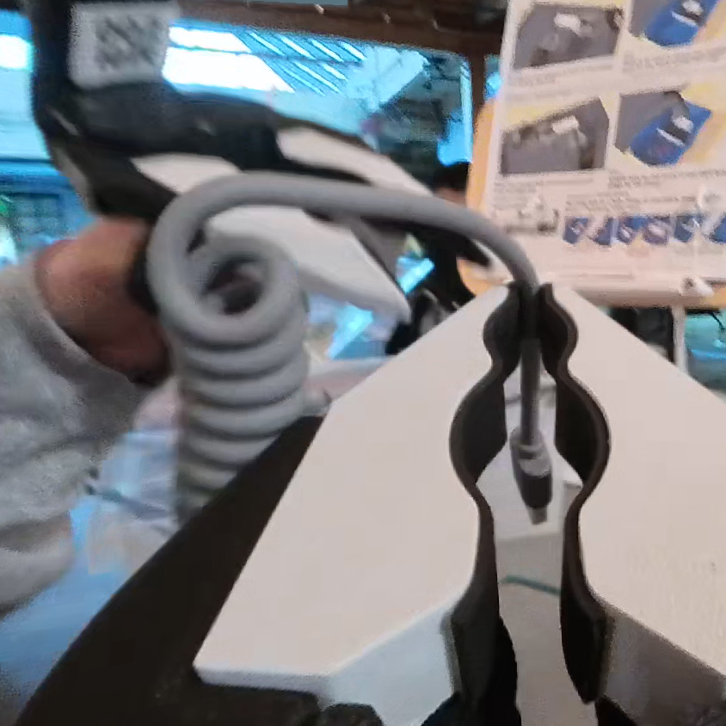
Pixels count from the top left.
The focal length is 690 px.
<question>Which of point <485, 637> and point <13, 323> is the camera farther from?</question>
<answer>point <13, 323></answer>
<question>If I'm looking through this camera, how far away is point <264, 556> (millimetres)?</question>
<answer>82 millimetres</answer>
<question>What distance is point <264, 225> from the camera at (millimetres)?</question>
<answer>213 millimetres</answer>
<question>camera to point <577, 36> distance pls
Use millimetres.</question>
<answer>677 millimetres</answer>
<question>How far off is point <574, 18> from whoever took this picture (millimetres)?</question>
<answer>683 millimetres</answer>
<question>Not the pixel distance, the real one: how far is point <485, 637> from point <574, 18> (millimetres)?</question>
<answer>752 millimetres</answer>
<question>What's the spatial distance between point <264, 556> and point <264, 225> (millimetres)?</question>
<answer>146 millimetres</answer>
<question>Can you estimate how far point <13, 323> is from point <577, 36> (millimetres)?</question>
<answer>607 millimetres</answer>
